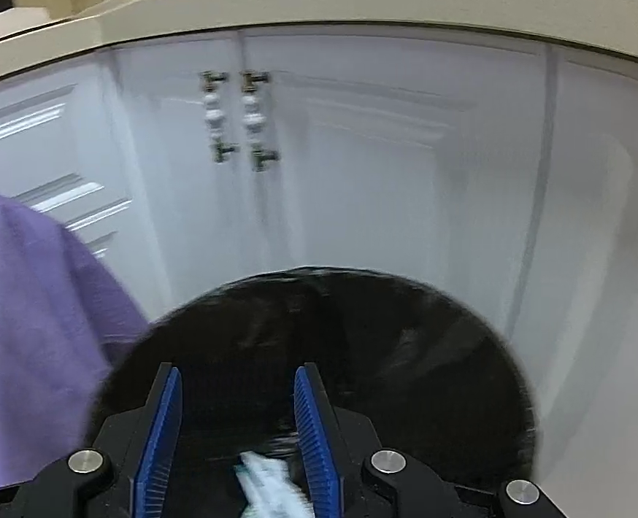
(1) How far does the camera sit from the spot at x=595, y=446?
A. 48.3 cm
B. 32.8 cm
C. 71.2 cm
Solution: B
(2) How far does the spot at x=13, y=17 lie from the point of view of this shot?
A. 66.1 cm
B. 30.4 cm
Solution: A
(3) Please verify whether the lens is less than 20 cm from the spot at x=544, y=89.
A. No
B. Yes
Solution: A
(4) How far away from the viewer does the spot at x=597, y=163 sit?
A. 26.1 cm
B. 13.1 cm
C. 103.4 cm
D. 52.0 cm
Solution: A
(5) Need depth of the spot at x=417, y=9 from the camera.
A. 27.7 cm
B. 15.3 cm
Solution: A
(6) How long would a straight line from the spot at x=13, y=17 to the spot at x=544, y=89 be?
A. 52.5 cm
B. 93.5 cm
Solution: B
